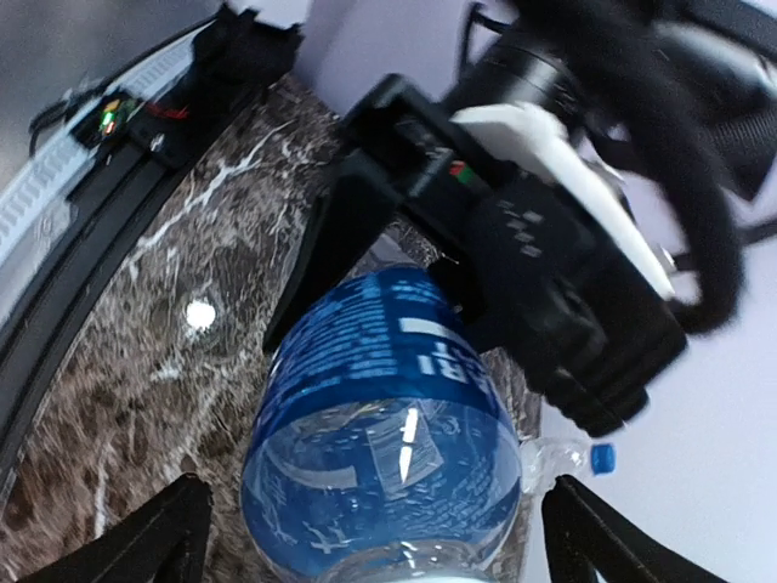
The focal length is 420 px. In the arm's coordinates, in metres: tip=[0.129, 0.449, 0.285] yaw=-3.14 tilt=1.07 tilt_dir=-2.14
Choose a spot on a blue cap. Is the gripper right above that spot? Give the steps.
Blue cap: at (602, 454)
Spot straight below the gripper: (137, 452)
Gap right in the image ≈ 0.317 m
Gap up in the image ≈ -0.003 m
Image right, in the arm's axes = (cos(yaw), sin(yaw)) = (cos(-3.14), sin(-3.14)) = (-1.000, -0.002)
Image up, in the arm's axes = (-sin(yaw), cos(yaw)) = (0.002, -1.000)
Move = gap right × image right + gap up × image up = 0.317 × (-1.000, -0.002) + (-0.003) × (0.002, -1.000) = (-0.317, 0.002) m
Target = tip + move = (0.129, 0.449) + (-0.317, 0.002) = (-0.188, 0.451) m
Distance to move = √((-0.317)² + 0.002²) = 0.317 m
Lined up (within 0.02 m)? 0.317 ≥ 0.02, so no
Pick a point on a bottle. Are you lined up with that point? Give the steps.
Bottle: at (549, 458)
Spot straight below the gripper: (137, 452)
Gap right in the image ≈ 0.313 m
Gap up in the image ≈ 0.000 m
Image right, in the arm's axes = (cos(yaw), sin(yaw)) = (cos(-3.14), sin(-3.14)) = (-1.000, -0.002)
Image up, in the arm's axes = (-sin(yaw), cos(yaw)) = (0.002, -1.000)
Move = gap right × image right + gap up × image up = 0.313 × (-1.000, -0.002) + 0.000 × (0.002, -1.000) = (-0.313, -0.001) m
Target = tip + move = (0.129, 0.449) + (-0.313, -0.001) = (-0.184, 0.448) m
Distance to move = √((-0.313)² + (-0.001)²) = 0.313 m
Lined up (within 0.02 m)? 0.313 ≥ 0.02, so no
